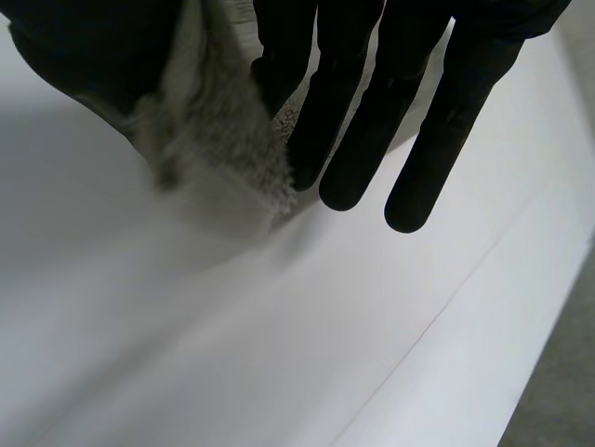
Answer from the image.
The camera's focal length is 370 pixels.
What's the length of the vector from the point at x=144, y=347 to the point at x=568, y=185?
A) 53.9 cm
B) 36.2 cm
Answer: A)
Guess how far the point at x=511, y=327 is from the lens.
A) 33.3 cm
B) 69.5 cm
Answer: A)
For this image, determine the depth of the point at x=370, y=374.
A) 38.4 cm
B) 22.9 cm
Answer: B)
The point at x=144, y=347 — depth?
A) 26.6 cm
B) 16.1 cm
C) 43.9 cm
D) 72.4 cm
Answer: B)
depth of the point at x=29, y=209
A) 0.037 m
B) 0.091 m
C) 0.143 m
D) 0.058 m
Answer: C)
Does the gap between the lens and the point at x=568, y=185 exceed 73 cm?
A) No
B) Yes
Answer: A)
